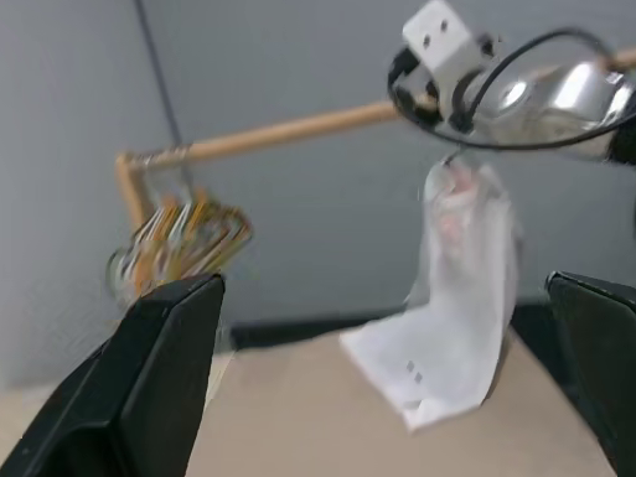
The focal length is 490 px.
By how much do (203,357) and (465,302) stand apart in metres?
0.55

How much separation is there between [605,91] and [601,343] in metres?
0.34

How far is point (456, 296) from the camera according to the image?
1.987 ft

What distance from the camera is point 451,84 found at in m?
0.41

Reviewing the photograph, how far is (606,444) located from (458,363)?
1.628ft

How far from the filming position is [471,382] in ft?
1.67

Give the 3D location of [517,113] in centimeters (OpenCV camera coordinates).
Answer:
(15.8, -10.0, 38.4)

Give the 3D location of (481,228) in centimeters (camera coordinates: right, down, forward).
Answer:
(18.9, -1.1, 55.7)

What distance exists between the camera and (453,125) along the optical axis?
433mm

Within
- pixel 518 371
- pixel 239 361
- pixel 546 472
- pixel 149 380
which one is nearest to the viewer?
pixel 149 380

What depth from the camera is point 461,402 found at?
0.48m

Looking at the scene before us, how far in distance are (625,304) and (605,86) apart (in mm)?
340

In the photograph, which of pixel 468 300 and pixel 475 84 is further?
pixel 468 300

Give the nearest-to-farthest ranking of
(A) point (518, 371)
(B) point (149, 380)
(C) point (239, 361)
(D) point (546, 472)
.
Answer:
(B) point (149, 380), (D) point (546, 472), (A) point (518, 371), (C) point (239, 361)

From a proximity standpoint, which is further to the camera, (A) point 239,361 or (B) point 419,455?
(A) point 239,361

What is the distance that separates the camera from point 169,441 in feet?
0.24

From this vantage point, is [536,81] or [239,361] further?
[239,361]

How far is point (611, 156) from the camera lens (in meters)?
0.36

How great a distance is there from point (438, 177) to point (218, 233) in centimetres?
34.9

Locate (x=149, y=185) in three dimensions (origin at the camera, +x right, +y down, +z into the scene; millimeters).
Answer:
(-243, -76, 715)

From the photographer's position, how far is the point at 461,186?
569mm

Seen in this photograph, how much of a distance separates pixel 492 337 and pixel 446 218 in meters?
0.15

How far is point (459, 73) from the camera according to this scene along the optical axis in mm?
400
